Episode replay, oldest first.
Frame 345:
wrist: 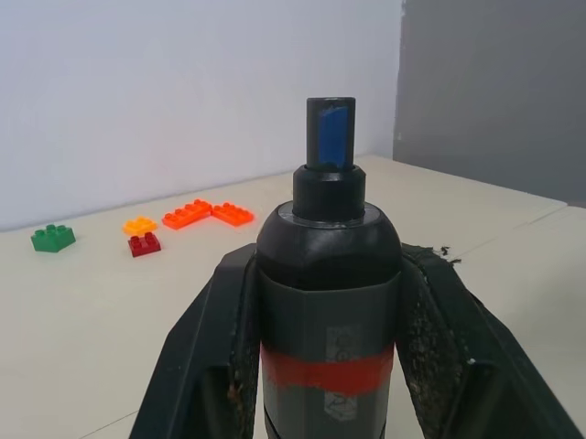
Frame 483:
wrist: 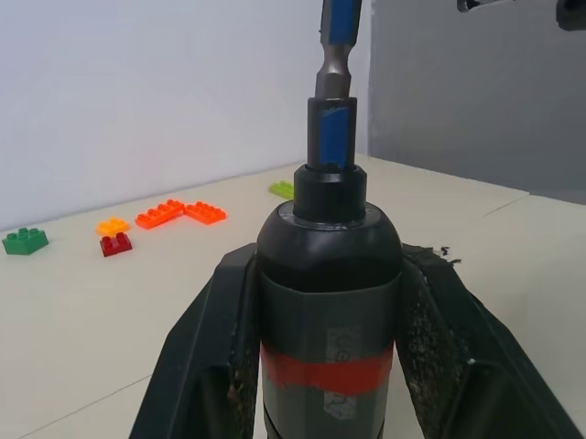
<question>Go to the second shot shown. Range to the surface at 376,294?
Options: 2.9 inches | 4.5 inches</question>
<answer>2.9 inches</answer>
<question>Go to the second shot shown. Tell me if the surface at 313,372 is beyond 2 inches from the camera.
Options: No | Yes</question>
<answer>Yes</answer>
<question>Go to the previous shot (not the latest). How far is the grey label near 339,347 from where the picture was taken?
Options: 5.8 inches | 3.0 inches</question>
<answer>3.0 inches</answer>
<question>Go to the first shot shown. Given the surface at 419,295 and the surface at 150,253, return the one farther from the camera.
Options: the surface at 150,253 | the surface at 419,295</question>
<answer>the surface at 150,253</answer>
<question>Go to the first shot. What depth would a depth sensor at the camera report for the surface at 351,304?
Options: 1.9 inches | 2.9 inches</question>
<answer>2.9 inches</answer>
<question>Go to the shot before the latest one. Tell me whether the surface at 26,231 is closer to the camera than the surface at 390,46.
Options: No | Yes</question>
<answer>Yes</answer>
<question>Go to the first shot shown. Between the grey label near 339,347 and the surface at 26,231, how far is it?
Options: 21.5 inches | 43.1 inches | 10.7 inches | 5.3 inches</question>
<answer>21.5 inches</answer>
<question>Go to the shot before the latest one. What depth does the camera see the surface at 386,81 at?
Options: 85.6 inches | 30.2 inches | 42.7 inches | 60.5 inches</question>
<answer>30.2 inches</answer>
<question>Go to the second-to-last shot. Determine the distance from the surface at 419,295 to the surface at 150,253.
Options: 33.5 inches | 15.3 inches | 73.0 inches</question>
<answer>15.3 inches</answer>
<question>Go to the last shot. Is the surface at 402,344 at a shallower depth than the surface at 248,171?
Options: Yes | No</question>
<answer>Yes</answer>
